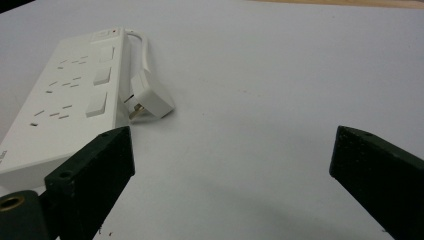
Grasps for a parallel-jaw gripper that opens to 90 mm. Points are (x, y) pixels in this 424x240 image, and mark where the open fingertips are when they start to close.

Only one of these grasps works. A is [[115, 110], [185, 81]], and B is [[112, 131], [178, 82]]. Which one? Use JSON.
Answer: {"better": "A", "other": "blocked"}

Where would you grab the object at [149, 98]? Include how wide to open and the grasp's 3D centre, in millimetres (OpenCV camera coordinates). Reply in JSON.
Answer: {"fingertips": [[142, 136], [167, 76]], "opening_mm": 80, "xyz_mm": [-50, -16, 198]}

